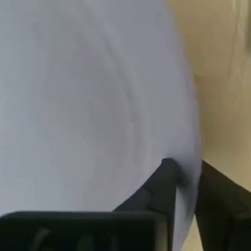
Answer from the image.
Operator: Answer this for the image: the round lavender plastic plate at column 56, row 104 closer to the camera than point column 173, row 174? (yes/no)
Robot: No
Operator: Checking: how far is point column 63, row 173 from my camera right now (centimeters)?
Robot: Approximately 14.1 cm
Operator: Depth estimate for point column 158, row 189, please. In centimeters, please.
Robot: Approximately 7.1 cm
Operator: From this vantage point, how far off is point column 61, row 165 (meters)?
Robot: Approximately 0.140 m
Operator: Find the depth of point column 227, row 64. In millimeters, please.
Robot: Approximately 91 mm
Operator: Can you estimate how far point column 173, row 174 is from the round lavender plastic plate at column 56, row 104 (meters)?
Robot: Approximately 0.076 m
